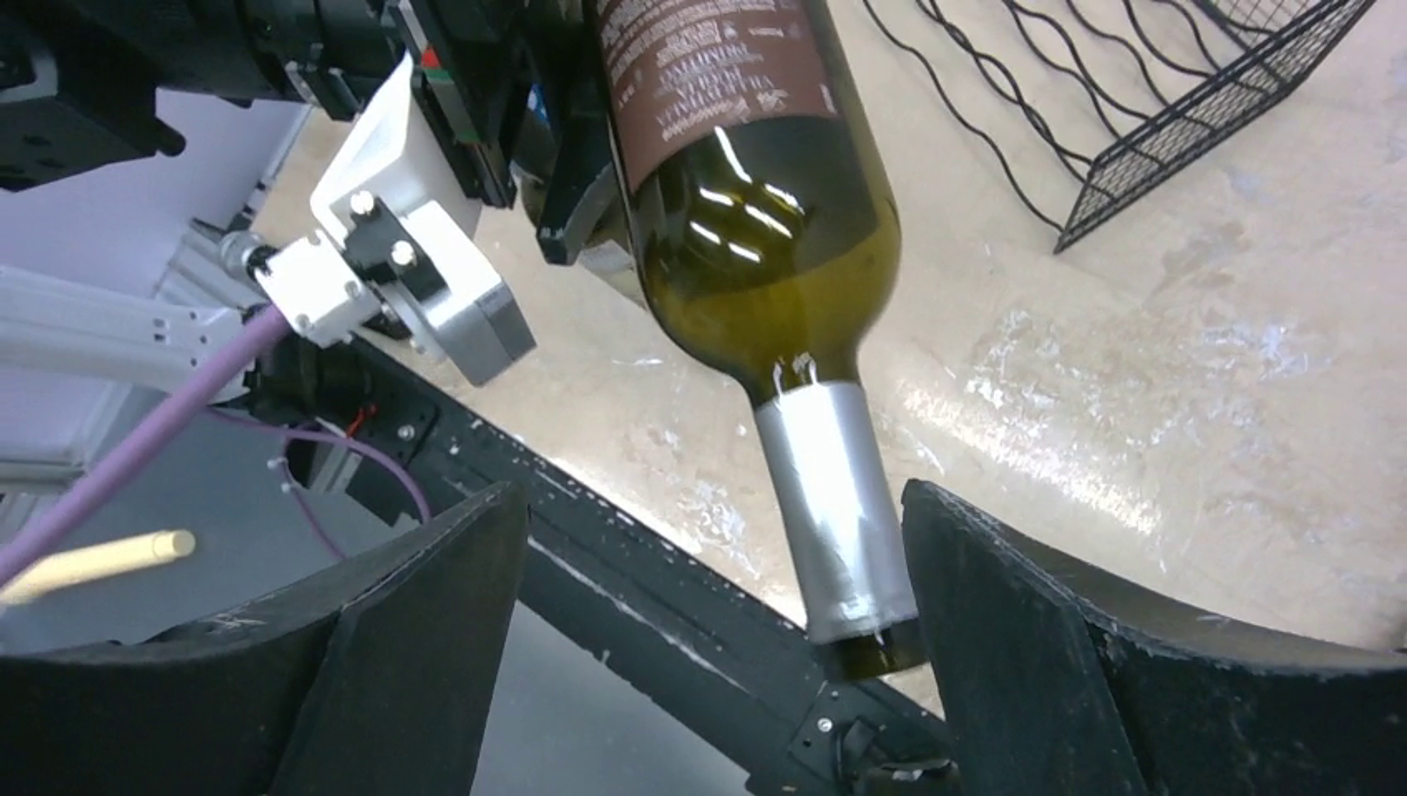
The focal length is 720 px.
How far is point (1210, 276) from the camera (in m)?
0.510
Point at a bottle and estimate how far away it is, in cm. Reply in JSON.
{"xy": [754, 183], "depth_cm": 17.3}
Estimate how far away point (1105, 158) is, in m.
0.411
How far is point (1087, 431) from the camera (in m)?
0.519
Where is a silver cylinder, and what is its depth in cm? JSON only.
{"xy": [813, 423], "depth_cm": 17.6}
